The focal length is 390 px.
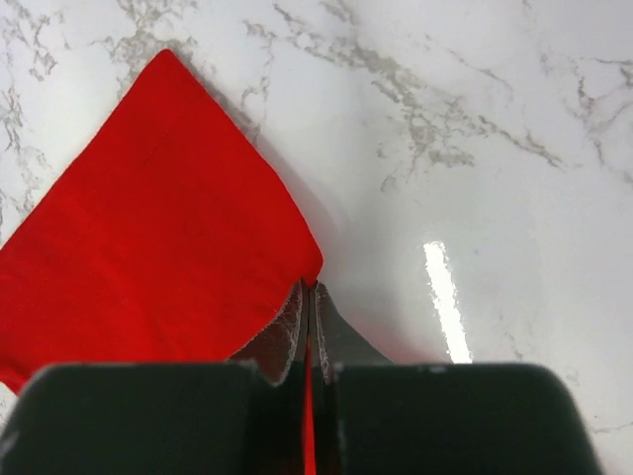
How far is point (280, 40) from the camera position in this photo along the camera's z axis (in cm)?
13.6

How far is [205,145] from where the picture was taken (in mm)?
146

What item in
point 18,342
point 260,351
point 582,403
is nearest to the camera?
point 260,351

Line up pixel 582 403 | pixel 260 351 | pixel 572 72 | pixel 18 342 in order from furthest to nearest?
pixel 18 342 > pixel 582 403 > pixel 572 72 > pixel 260 351

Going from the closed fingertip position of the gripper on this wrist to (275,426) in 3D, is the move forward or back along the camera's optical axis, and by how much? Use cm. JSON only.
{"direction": "back", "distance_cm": 9.8}

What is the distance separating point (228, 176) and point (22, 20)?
10.1 cm

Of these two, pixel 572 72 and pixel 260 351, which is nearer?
pixel 260 351

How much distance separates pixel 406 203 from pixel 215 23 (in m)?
0.095

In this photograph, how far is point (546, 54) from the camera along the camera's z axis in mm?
125

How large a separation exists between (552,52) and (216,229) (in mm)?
132

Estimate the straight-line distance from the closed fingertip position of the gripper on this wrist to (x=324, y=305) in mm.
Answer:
33

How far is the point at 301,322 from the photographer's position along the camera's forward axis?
10.4 centimetres

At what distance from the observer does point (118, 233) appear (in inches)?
6.26

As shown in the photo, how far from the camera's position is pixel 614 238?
0.438 ft

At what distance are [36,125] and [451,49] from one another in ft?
0.536

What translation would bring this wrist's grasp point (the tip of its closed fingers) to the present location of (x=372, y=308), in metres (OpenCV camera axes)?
(0.024, 0.007, 0.002)

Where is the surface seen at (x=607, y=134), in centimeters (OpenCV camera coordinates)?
(9.8, -3.5, 12.7)

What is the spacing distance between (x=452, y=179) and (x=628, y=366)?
96 mm

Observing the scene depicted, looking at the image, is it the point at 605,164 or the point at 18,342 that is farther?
the point at 18,342

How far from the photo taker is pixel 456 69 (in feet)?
0.426

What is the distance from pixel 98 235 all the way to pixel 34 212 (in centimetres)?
3.1

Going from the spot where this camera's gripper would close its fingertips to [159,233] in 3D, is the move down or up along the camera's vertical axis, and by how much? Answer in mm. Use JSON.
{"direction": "up", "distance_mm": 23}

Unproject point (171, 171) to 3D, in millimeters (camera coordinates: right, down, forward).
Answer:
(-56, -26, 150)

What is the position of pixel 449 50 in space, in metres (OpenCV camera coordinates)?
(0.045, -0.063, 0.129)

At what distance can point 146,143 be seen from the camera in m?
0.149

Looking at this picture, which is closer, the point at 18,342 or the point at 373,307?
the point at 373,307

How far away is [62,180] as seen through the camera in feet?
0.520
